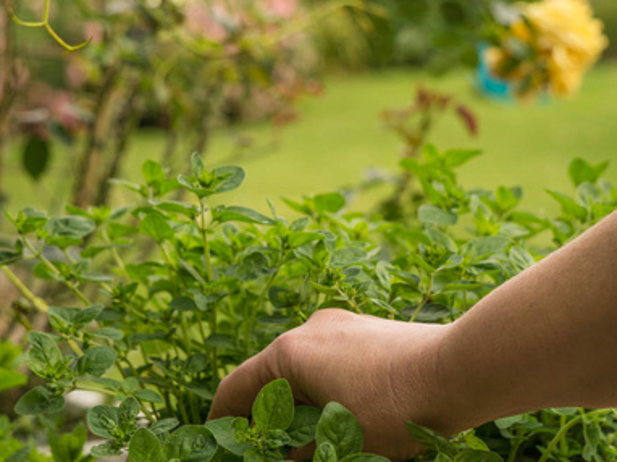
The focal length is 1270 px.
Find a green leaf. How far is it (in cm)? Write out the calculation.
Pixel: (241, 215)
Endpoints: (214, 212), (275, 222)
Apparent size = sqrt((275 - 214)^2 + (222 - 212)^2) = 62 px
Real size ≈ 3.0 cm
Distance = focal length * real size / apparent size = 1270 * 3.0 / 62 = 61.5 cm
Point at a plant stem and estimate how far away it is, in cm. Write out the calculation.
Pixel: (214, 307)
Endpoints: (202, 199), (215, 388)
Apparent size = sqrt((215 - 202)^2 + (388 - 199)^2) = 189 px
Real size ≈ 9.9 cm
Distance = focal length * real size / apparent size = 1270 * 9.9 / 189 = 66.5 cm
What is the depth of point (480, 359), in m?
0.540
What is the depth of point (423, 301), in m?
0.626
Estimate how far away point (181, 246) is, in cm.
69.3
